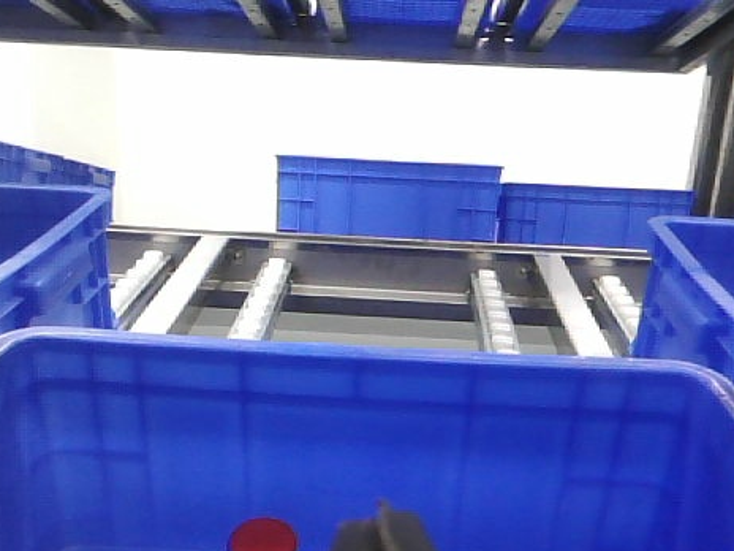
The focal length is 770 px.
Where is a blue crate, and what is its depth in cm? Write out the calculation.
Position in the image: (328, 197)
Opposite edges: (278, 193), (496, 204)
Apparent size = √((496 - 278)² + (204 - 193)²) = 218 px
True size ≈ 35.8 cm
Distance from the camera = focal length · true size / apparent size = 770 · 35.8 / 218 = 126.4 cm
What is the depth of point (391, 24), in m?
1.613
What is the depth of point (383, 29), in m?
1.625
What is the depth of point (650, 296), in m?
0.672
